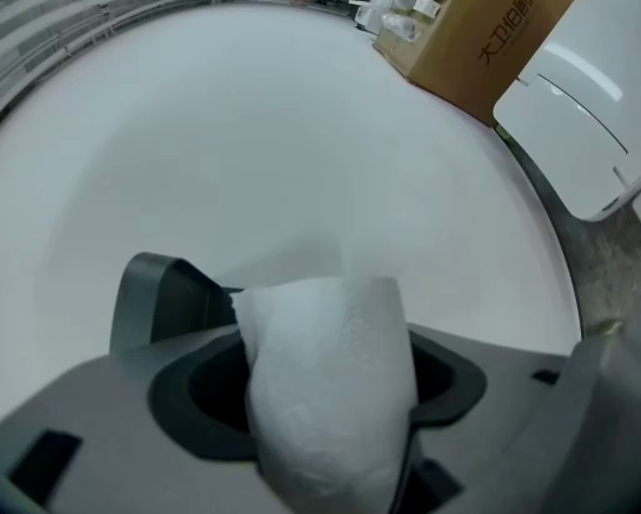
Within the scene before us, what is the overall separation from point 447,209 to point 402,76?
0.641 meters

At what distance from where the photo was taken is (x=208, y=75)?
0.231 metres

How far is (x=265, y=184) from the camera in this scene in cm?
18.5

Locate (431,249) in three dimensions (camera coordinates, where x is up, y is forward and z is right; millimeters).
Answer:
(7, 220, 142)

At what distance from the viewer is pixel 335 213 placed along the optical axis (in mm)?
197

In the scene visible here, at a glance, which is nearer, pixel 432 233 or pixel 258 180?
pixel 258 180

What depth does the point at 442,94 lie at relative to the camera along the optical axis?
51.6cm

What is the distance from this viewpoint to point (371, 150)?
0.815 feet

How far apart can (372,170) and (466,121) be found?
2.229 ft

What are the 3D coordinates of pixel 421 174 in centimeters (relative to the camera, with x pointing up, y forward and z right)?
(13.2, 26.5, 16.7)

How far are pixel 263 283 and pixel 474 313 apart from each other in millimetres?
266

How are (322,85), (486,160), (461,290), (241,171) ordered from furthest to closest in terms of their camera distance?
1. (486,160)
2. (322,85)
3. (461,290)
4. (241,171)

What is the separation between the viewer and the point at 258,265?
0.160 m

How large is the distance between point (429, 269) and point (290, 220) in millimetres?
171

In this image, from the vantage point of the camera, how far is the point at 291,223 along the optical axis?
7.10 inches

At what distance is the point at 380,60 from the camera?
0.502 m

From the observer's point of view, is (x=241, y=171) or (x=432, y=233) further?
(x=432, y=233)

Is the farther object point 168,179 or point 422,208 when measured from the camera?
point 422,208

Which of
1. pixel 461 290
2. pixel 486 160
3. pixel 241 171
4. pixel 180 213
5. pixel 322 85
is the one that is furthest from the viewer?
pixel 486 160

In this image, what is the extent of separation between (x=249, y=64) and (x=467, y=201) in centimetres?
54.1

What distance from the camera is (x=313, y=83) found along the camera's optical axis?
285 mm

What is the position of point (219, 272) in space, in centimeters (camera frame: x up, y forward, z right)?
(-1.4, 14.9, -8.6)

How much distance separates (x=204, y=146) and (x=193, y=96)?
14.5cm
